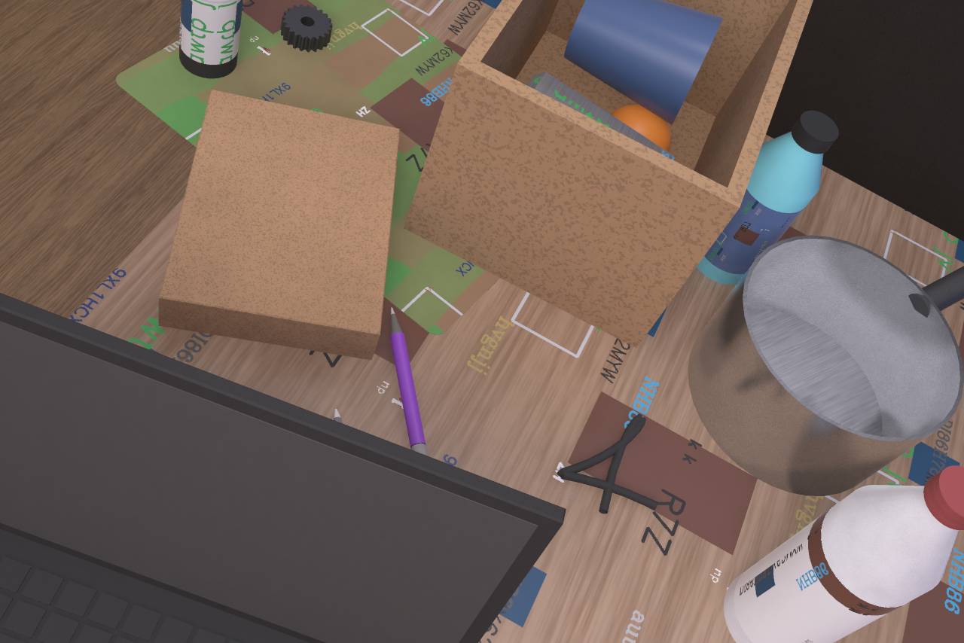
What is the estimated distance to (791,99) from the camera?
1.24 m

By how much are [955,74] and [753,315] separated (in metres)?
0.51

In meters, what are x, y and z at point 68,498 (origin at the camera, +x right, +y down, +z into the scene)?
(-0.214, 0.091, 0.529)

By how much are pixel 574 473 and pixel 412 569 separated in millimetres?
220

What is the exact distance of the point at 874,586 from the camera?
0.55 meters

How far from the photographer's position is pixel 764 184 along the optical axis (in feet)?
2.47

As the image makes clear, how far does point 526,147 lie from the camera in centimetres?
67.4

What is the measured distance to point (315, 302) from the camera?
0.68 metres

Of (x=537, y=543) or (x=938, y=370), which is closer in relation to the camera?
(x=537, y=543)

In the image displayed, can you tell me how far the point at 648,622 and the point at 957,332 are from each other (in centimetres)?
41.9

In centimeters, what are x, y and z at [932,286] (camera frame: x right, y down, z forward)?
(33.7, -2.6, 76.3)

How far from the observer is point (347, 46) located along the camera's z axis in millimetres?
875

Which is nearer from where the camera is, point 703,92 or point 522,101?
point 522,101

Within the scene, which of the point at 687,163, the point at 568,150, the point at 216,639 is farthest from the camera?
the point at 687,163

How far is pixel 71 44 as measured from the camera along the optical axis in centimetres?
202.2

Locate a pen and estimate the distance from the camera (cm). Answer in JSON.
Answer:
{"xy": [407, 388], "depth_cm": 69.4}

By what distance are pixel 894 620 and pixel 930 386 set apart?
0.559ft

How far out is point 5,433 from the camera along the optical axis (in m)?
0.50

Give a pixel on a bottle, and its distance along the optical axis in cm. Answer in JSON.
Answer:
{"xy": [850, 564], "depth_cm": 55.6}
